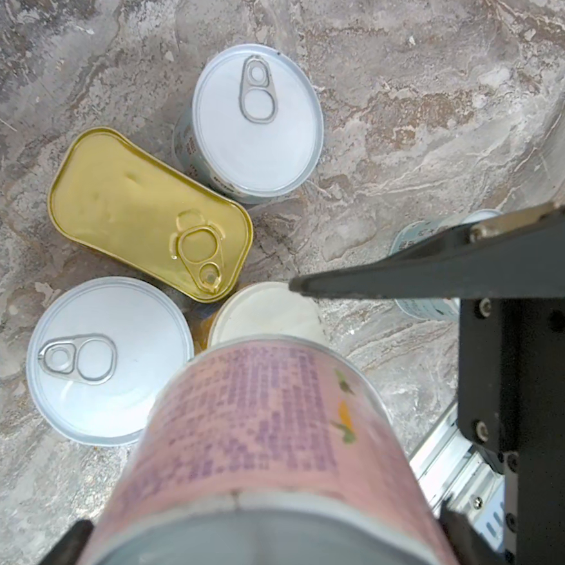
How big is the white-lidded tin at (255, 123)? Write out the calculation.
True size ≈ 7.9 cm
Edge pixels: (221, 192), (288, 59)
Size in the image = √((288 - 221)² + (192 - 59)²) = 149 px
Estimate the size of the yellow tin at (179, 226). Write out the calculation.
True size ≈ 10.1 cm
Edge pixels: (60, 169), (244, 258)
Size in the image = √((244 - 60)² + (258 - 169)²) = 204 px
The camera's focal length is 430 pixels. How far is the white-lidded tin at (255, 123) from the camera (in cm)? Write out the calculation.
Distance from the camera = focal length × true size / size in the image = 430 × 7.9 / 149 = 22.8 cm
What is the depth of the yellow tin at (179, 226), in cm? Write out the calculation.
Distance from the camera = focal length × true size / size in the image = 430 × 10.1 / 204 = 21.3 cm
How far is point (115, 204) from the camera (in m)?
0.217
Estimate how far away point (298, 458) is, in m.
0.070
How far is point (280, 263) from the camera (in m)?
0.305
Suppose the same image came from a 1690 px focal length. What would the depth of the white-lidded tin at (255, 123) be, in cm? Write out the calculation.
Distance from the camera = focal length × true size / size in the image = 1690 × 7.9 / 149 = 89.6 cm
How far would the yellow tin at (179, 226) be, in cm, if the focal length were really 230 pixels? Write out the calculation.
Distance from the camera = focal length × true size / size in the image = 230 × 10.1 / 204 = 11.4 cm
